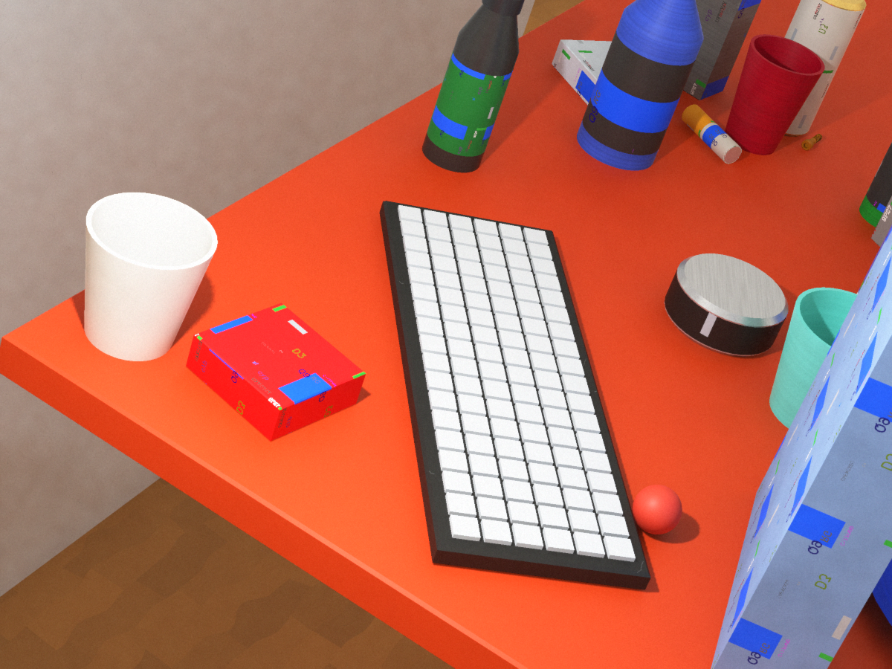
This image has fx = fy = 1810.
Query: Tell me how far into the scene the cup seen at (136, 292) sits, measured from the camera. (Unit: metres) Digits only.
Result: 1.05
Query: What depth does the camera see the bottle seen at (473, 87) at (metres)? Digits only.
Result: 1.34
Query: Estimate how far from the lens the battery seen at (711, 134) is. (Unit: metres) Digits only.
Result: 1.53
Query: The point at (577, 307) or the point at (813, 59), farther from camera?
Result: point at (813, 59)
